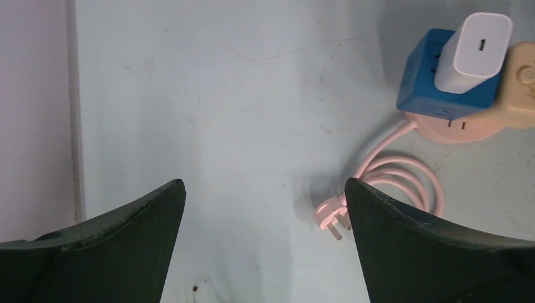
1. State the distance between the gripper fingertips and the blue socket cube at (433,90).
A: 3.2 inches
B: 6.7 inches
B
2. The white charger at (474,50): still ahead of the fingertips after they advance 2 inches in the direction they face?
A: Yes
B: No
A
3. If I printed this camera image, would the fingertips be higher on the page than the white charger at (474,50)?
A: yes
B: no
B
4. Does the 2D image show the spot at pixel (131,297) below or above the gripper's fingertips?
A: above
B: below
B
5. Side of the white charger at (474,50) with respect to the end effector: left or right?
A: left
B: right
B
